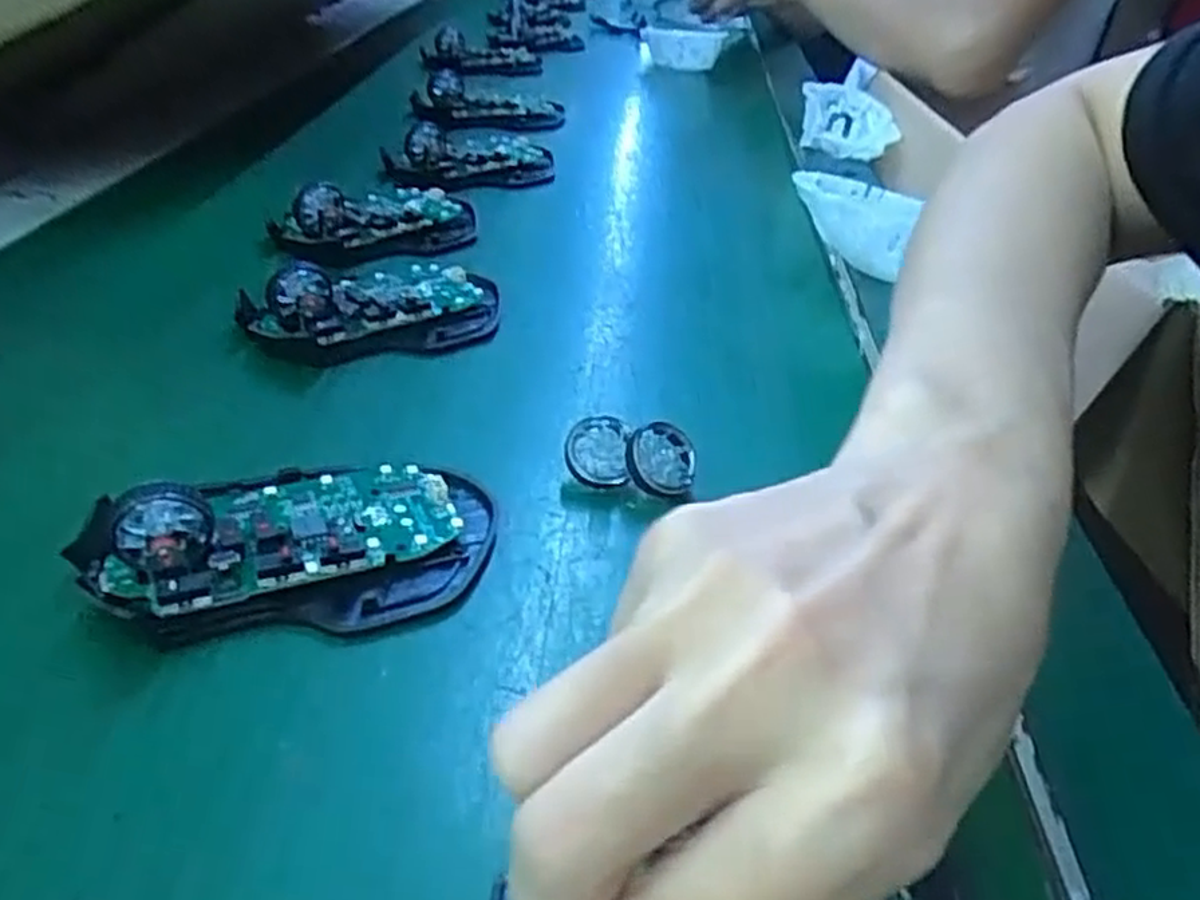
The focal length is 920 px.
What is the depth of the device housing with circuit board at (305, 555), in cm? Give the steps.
Opposite edges: (60, 556), (496, 531)
Actual span ~ 12.7 cm
Span in pixels = sqrt((496 - 60)**2 + (556 - 531)**2) = 437 px
Distance from the camera = focal length * actual span / span in pixels = 920 * 12.7 / 437 = 26.7 cm
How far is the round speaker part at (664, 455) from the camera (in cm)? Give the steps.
Opposite edges: (660, 420), (660, 498)
Actual span ~ 2.7 cm
Span in pixels = 498 - 420 = 78 px
Distance from the camera = focal length * actual span / span in pixels = 920 * 2.7 / 78 = 31.8 cm
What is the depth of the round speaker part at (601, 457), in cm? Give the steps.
Opposite edges: (598, 415), (597, 490)
Actual span ~ 2.6 cm
Span in pixels = sqrt((598 - 597)**2 + (490 - 415)**2) = 75 px
Distance from the camera = focal length * actual span / span in pixels = 920 * 2.6 / 75 = 31.9 cm
